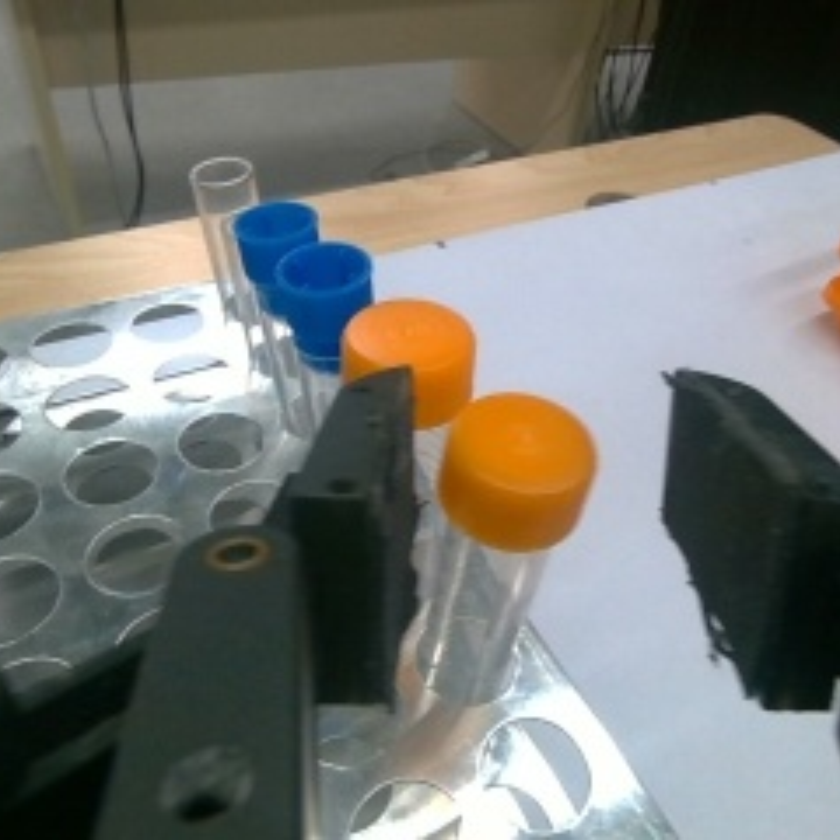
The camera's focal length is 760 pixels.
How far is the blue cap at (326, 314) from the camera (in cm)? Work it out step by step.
True span: about 2.3 cm
Opposite edges: (321, 242), (331, 371)
Span in the image = sqrt((331 - 321)^2 + (371 - 242)^2) = 129 px
Distance from the camera = focal length * true span / span in the image = 760 * 2.3 / 129 = 13.6 cm
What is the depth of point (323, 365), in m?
0.14
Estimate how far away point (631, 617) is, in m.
0.24
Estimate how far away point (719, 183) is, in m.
0.47
